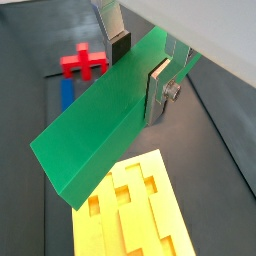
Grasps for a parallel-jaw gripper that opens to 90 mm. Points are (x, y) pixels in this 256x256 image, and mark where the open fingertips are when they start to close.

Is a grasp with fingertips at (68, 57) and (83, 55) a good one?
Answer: No

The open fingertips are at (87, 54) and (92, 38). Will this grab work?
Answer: No

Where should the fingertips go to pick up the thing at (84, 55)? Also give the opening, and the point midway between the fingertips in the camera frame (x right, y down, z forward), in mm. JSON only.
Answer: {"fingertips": [[73, 62], [90, 49]], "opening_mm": 77, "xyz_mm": [-149, -193, 545]}

